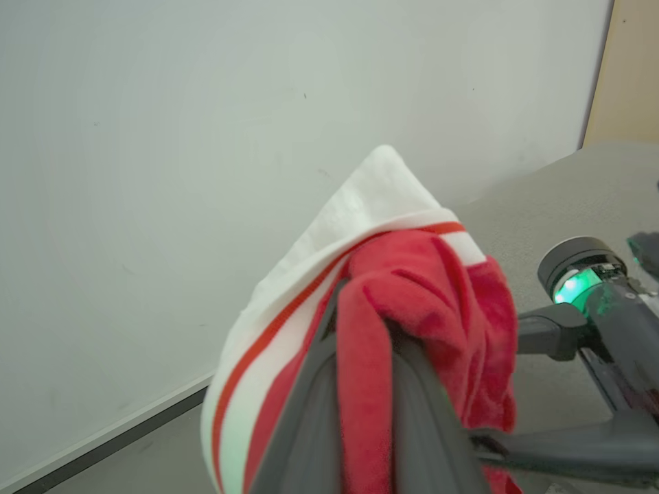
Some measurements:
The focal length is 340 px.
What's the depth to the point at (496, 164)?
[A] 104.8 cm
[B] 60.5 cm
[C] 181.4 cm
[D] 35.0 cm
A
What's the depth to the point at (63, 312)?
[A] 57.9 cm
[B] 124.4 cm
A
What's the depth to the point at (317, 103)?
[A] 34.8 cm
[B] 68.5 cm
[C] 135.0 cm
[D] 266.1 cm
B
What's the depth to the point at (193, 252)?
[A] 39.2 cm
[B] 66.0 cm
B
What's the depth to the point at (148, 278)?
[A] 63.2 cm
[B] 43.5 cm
A
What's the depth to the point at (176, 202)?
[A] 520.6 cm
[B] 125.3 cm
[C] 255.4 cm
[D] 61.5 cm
D
